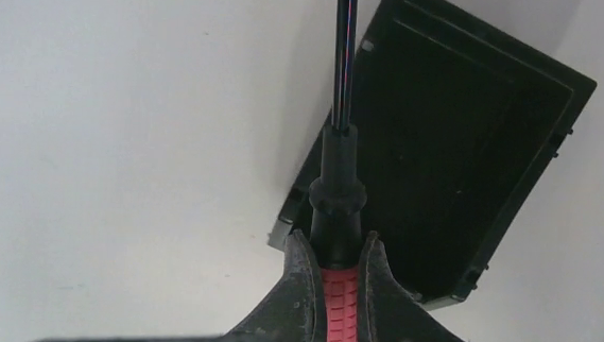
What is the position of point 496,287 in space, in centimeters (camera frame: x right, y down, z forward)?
(15.0, 9.0, 33.7)

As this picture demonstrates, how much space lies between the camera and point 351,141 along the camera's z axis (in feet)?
0.397

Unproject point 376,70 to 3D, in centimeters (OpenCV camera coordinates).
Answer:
(4.7, -6.2, 28.3)

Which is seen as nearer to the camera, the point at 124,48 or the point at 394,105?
the point at 394,105

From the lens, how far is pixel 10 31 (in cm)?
32.3

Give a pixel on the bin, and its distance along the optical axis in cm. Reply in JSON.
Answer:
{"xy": [458, 161], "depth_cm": 29.3}

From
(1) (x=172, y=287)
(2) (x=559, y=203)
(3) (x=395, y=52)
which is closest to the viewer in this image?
(3) (x=395, y=52)

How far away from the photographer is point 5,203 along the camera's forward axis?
0.356 metres

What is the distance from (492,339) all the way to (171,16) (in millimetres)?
335

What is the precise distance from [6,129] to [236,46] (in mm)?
174

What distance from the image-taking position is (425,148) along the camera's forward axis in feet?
0.964

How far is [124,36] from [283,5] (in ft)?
0.351

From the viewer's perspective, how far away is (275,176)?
33.1 cm

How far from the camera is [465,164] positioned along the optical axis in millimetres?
292

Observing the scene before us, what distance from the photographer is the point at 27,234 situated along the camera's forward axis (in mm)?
361

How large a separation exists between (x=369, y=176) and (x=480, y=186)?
71mm

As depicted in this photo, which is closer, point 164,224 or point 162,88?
point 162,88

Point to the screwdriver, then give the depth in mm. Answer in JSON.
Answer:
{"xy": [337, 184], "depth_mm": 122}

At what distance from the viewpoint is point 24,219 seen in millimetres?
358
